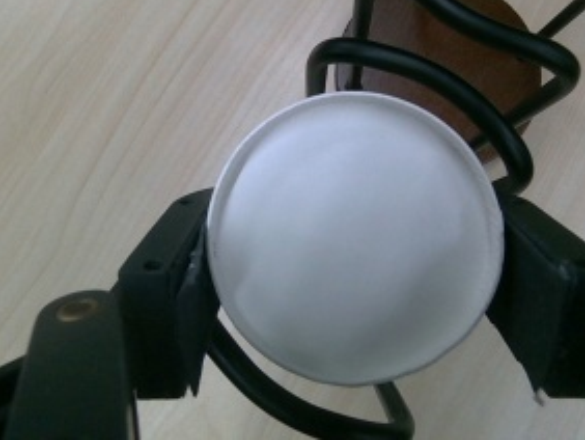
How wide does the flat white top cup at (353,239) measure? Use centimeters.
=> 5.4 centimeters
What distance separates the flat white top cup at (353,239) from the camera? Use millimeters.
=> 83 millimeters
